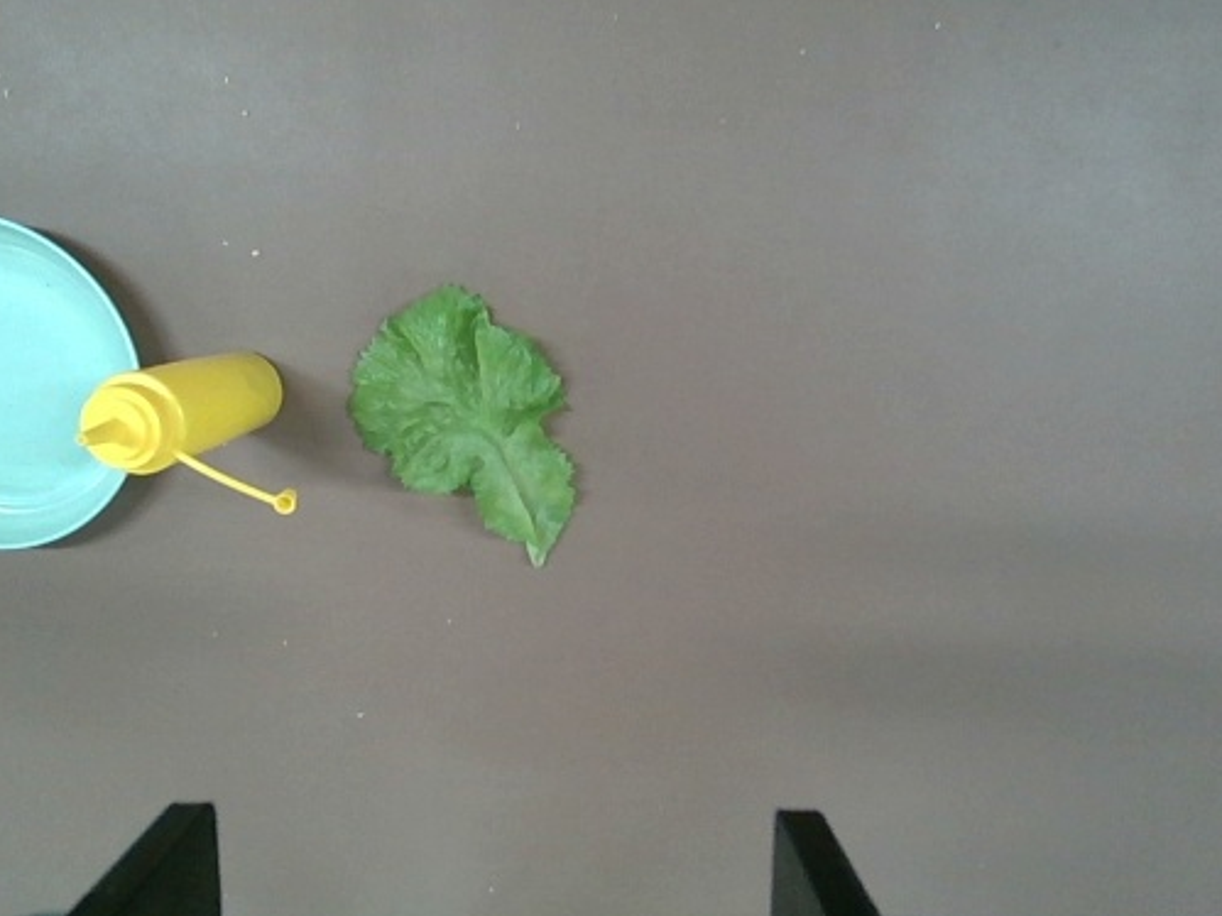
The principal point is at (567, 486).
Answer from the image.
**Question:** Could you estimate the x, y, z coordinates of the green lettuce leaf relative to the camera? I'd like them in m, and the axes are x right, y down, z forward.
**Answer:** (-0.066, -0.052, 0.553)

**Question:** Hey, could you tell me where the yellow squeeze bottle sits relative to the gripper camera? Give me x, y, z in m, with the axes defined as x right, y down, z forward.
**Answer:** (-0.187, -0.030, 0.424)

